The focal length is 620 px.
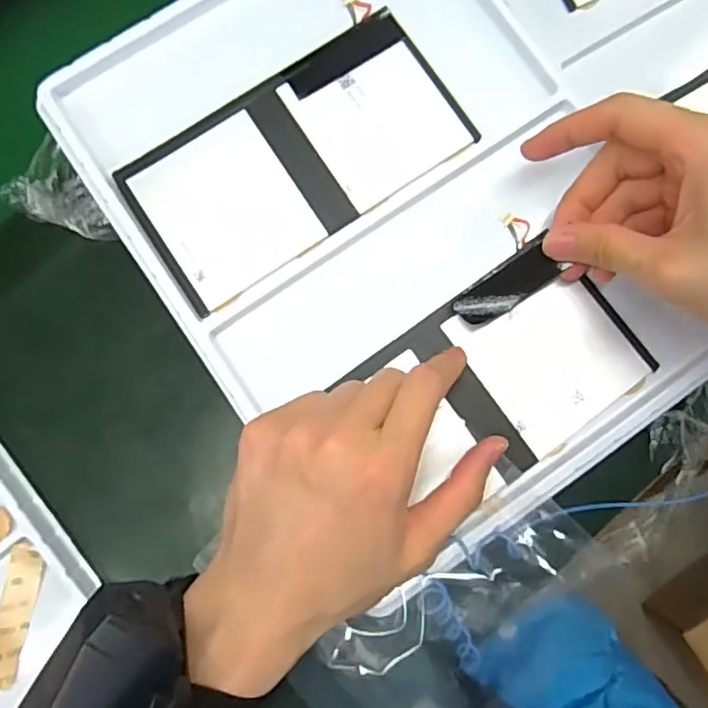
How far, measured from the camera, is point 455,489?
278mm

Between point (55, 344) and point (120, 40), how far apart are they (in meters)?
0.189

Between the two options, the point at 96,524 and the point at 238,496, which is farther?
the point at 96,524

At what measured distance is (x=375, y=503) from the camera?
0.252 metres

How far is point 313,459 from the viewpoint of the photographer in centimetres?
25.6

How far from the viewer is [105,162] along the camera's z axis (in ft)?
1.074

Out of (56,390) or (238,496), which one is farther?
(56,390)

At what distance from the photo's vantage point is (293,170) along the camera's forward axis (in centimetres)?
32.5

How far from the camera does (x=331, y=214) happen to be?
1.052ft

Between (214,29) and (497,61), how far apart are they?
0.514ft

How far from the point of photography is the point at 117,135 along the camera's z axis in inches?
13.02

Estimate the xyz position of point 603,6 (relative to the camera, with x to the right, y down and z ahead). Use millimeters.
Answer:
(167, -232, 387)

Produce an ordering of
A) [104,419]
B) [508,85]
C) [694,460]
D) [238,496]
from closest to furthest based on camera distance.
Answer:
1. [238,496]
2. [508,85]
3. [694,460]
4. [104,419]

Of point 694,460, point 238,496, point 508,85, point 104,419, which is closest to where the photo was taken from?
point 238,496

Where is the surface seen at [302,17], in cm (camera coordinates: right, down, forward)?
(-2.8, -18.6, 33.3)

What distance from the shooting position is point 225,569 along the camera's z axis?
27.2 centimetres

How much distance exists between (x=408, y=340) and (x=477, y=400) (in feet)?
0.150

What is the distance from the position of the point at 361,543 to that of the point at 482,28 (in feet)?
0.911

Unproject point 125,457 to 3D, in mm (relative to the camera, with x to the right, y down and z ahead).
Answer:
(-141, 63, 400)

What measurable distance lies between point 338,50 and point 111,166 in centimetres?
13.6

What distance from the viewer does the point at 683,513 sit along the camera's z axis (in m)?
1.071

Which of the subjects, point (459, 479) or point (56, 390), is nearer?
point (459, 479)

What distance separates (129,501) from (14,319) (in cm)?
13.5
